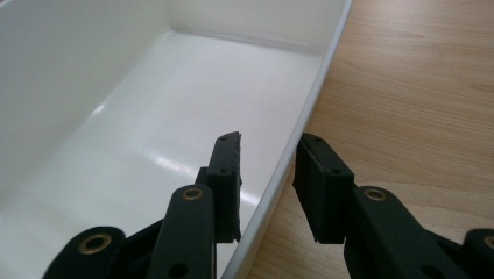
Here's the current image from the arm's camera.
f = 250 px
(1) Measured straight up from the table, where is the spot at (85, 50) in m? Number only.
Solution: 0.044
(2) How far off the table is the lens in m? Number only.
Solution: 0.159
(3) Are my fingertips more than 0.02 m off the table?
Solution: yes
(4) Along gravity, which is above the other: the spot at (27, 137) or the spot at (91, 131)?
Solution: spot at (27, 137)
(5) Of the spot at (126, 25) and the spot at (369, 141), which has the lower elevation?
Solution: spot at (369, 141)
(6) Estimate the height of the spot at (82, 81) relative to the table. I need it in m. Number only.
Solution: 0.029
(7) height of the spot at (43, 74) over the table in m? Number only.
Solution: 0.051
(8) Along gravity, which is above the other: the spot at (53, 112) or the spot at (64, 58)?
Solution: spot at (64, 58)
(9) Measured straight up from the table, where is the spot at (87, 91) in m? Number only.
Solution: 0.020
